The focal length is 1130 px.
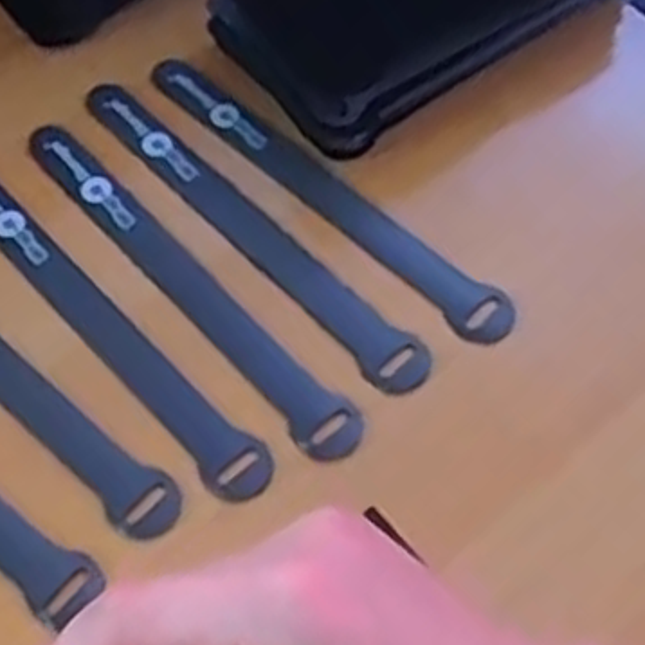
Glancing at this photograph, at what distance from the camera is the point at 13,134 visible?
0.51 meters

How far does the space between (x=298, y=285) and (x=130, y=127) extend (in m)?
0.12

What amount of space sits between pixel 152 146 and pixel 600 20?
0.26m

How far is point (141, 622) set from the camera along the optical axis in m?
0.26

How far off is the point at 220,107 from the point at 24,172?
0.313 ft

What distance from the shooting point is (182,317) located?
463 millimetres

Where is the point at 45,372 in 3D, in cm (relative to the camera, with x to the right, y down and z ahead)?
(-11.0, 2.0, 44.8)

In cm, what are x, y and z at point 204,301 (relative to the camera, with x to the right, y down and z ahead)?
(-4.9, -0.9, 46.9)

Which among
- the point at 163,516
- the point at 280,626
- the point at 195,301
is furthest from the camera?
the point at 195,301

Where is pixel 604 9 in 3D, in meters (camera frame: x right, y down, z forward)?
(0.152, -0.169, 0.613)

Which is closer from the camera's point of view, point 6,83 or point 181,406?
point 181,406

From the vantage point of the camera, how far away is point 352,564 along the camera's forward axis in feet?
0.86

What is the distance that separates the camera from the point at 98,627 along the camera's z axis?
25.7 centimetres

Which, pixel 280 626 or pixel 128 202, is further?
pixel 128 202

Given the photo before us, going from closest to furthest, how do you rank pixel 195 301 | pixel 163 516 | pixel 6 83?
pixel 163 516 → pixel 195 301 → pixel 6 83

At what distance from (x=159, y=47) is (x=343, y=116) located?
0.378ft

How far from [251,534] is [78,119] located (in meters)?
0.22

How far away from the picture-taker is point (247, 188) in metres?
0.50

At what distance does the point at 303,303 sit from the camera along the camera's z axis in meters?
0.47

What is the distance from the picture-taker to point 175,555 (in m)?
0.41

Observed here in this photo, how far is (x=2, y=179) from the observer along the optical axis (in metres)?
0.50

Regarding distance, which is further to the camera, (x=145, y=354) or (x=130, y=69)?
(x=130, y=69)

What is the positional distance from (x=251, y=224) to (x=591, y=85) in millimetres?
200
